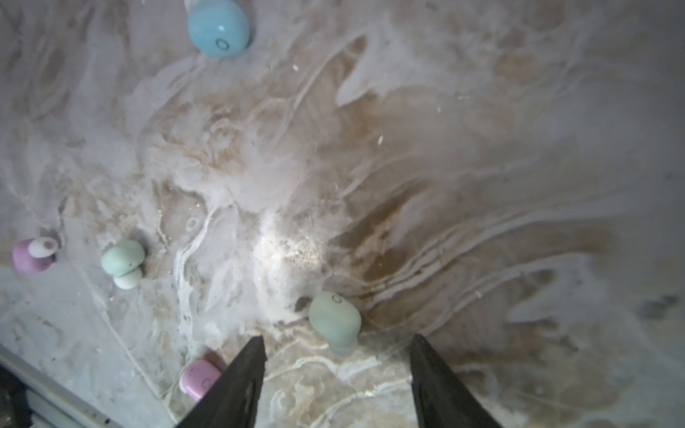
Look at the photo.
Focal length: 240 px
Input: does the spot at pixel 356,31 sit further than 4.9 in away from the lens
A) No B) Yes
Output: A) No
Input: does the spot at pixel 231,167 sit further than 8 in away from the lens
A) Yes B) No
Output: B) No
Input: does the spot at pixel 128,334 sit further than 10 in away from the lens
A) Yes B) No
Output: B) No
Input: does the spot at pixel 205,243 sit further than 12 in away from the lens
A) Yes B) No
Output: B) No
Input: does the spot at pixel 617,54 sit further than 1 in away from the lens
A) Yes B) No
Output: A) Yes
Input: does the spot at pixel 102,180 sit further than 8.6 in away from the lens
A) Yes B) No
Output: B) No
